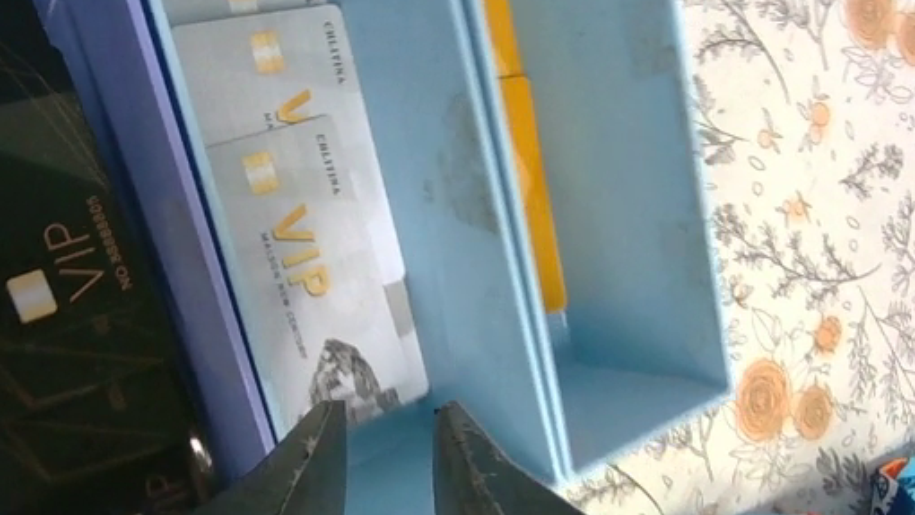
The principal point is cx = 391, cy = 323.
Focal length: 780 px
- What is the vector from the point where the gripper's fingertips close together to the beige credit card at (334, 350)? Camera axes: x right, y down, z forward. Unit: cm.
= [-1.6, -1.0, 8.8]
